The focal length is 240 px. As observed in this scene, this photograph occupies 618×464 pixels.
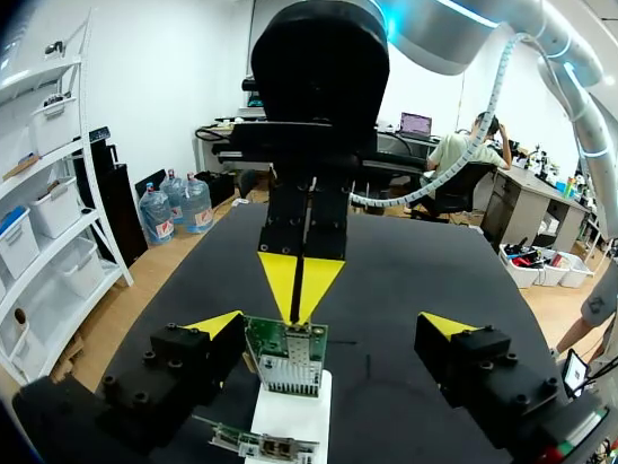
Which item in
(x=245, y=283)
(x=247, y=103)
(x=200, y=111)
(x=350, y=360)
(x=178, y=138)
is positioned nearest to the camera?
(x=350, y=360)

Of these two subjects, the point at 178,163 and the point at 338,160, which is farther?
the point at 178,163

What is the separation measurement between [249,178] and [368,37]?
136.5cm

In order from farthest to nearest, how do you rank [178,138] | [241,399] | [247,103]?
1. [247,103]
2. [178,138]
3. [241,399]

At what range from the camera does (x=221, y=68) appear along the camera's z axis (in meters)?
2.36

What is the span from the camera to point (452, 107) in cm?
224.3

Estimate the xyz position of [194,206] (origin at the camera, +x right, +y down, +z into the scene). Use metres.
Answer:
(-0.933, -0.205, 1.763)

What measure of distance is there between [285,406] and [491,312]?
361 millimetres

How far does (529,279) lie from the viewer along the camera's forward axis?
1.20 metres

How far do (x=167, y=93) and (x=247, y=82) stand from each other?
244.5 cm

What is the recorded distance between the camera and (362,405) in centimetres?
21.0

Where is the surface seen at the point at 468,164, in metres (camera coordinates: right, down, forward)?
(1.027, -0.442, 1.241)

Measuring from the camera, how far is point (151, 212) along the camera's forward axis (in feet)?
5.15

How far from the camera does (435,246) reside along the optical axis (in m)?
0.48

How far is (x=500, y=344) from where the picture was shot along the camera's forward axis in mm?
56

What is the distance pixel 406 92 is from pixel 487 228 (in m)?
1.86

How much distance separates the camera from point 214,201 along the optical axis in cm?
231.1

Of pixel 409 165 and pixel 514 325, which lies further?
pixel 514 325

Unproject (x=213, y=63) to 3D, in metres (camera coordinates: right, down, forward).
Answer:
(-1.217, -2.027, 2.194)

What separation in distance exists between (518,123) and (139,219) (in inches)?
168.06

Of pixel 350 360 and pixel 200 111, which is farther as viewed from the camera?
pixel 200 111

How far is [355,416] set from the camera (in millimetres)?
200

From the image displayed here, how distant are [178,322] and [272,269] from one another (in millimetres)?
274
